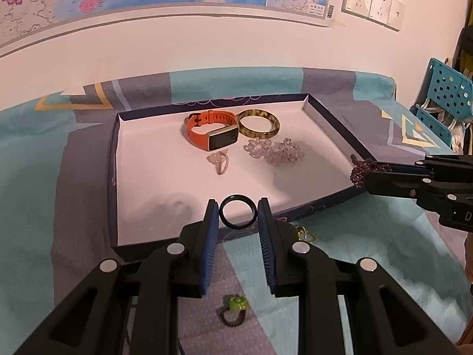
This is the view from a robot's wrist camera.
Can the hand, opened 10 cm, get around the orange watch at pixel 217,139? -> yes
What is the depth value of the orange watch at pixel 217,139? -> 26.3 cm
